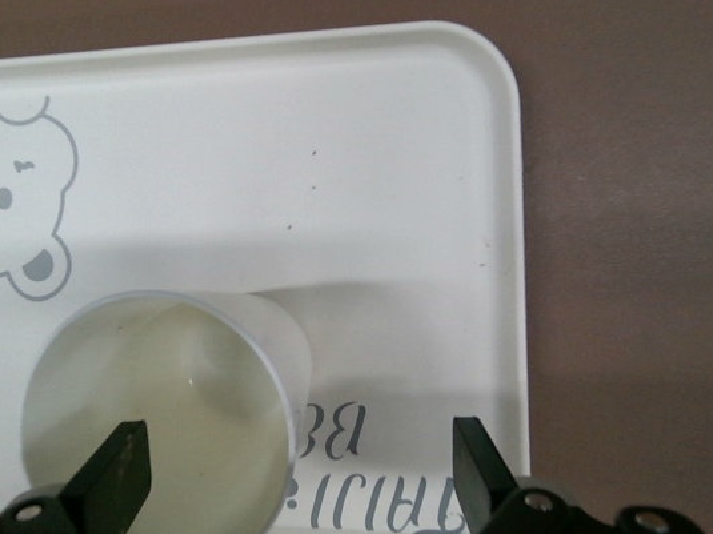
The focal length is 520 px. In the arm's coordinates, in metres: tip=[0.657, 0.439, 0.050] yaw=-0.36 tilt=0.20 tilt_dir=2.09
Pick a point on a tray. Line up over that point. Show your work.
Tray: at (307, 159)
Going straight down, the gripper lands at: (301, 428)
Offset right in the image ≈ -0.005 m
Offset up in the image ≈ 0.094 m
Image right, in the arm's axes = (cos(yaw), sin(yaw)) = (cos(-0.36), sin(-0.36)) = (0.936, -0.352)
Image up, in the arm's axes = (-sin(yaw), cos(yaw)) = (0.352, 0.936)
Move = offset right · image right + offset up · image up = -0.005 · (0.936, -0.352) + 0.094 · (0.352, 0.936) = (0.028, 0.090) m
New position = tip + move = (0.657, 0.439) + (0.028, 0.090) = (0.685, 0.529) m
Length of the move = √(0.028² + 0.090²) = 0.094 m
Lined up before the move (within 0.02 m)? 0.094 ≥ 0.02, so no
